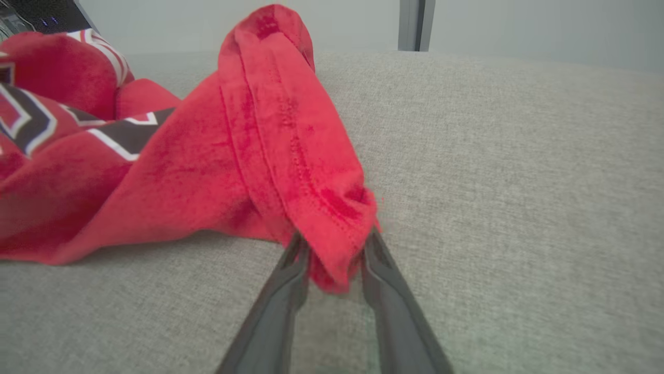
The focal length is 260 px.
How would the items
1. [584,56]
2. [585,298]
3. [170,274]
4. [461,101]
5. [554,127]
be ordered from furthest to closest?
[584,56] → [461,101] → [554,127] → [170,274] → [585,298]

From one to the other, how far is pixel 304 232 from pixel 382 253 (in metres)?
0.027

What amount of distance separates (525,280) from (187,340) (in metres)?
0.133

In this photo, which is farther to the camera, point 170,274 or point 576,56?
point 576,56

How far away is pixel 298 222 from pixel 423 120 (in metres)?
0.120

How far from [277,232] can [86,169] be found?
7.4 cm

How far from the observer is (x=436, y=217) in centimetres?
11.7

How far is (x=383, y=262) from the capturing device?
8.1cm

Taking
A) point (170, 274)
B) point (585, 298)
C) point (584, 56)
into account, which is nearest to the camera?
point (585, 298)

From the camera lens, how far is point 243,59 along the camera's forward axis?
0.401 feet

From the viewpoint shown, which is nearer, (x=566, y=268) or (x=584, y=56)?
(x=566, y=268)

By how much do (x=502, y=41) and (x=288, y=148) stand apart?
0.569 meters

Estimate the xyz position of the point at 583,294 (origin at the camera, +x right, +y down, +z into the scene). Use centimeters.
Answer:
(9.3, 3.3, 8.9)

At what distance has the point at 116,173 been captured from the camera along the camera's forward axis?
0.096m

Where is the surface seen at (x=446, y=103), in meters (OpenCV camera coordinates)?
(0.081, -0.072, 0.178)

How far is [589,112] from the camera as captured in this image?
15.7 cm

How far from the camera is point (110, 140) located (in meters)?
0.096

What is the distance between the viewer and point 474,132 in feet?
0.502

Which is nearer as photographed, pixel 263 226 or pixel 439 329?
pixel 439 329

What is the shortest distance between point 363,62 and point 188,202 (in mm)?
215

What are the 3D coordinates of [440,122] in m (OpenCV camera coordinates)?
(0.070, -0.053, 0.162)

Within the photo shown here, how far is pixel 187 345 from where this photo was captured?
0.098 m

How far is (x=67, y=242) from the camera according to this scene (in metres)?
0.112
